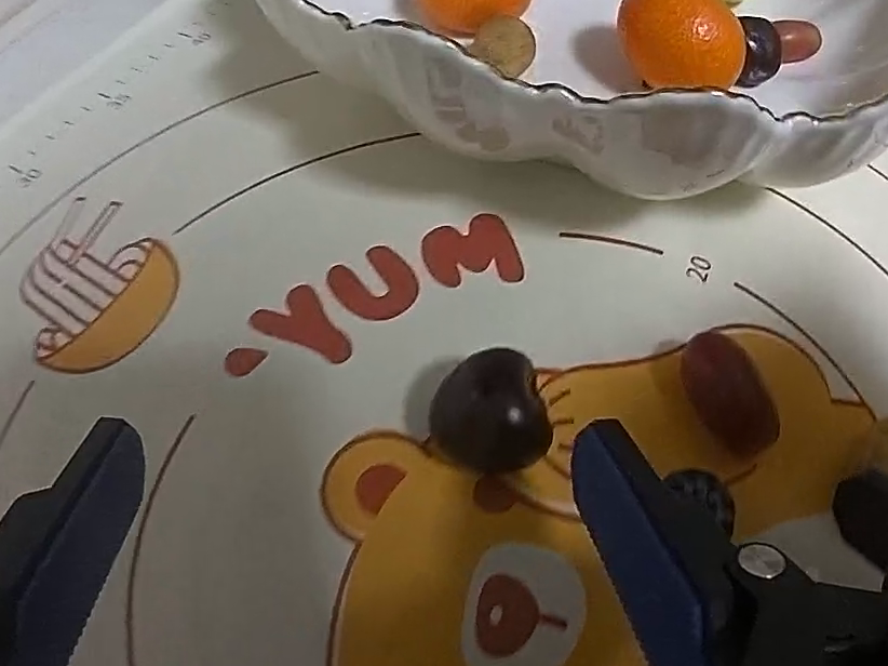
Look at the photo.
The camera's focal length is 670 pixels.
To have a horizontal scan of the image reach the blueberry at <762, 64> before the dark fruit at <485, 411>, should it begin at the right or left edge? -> right
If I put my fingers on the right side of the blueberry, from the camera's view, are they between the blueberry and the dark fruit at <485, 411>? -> no
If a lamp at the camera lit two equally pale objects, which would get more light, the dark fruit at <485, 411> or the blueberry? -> the dark fruit
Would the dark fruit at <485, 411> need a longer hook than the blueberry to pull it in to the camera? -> no
